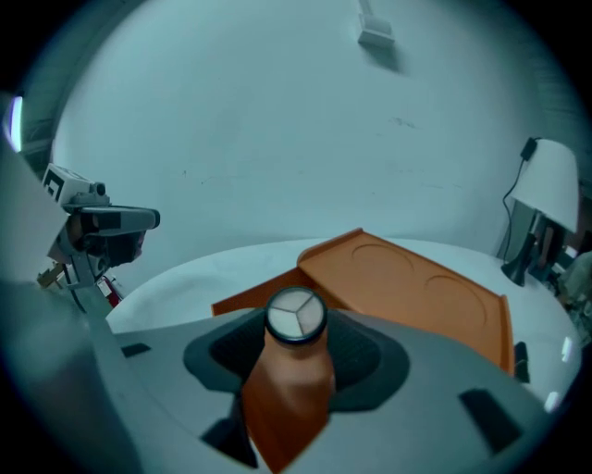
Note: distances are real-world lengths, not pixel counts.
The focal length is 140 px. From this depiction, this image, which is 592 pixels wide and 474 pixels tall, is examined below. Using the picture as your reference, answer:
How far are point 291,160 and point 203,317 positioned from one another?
0.349m

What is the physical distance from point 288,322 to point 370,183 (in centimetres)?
35.0

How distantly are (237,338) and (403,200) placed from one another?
1.457 ft

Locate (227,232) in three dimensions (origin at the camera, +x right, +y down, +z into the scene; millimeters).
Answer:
(-208, -18, 388)

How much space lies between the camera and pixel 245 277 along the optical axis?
0.831 ft

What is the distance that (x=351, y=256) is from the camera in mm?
179

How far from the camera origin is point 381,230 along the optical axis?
0.364 metres

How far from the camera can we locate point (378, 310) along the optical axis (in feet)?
0.345

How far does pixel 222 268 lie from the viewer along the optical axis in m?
0.280

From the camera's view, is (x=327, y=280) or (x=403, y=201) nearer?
(x=327, y=280)

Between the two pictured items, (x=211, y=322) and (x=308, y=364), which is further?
(x=308, y=364)

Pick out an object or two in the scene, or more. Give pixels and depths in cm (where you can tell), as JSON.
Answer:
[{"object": "white lamp", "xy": [546, 199]}, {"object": "round white cap", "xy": [297, 316], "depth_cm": 9.3}, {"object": "brown-orange makeup bottle", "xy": [289, 388]}]

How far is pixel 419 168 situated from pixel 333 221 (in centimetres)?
28.3

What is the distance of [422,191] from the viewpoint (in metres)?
0.303

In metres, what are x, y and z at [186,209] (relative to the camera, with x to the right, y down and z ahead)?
(-0.341, -0.090, 0.359)

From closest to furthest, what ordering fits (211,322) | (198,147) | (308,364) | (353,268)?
(211,322) → (308,364) → (353,268) → (198,147)

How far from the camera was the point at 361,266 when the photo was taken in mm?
162

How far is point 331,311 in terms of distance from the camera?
0.094 metres
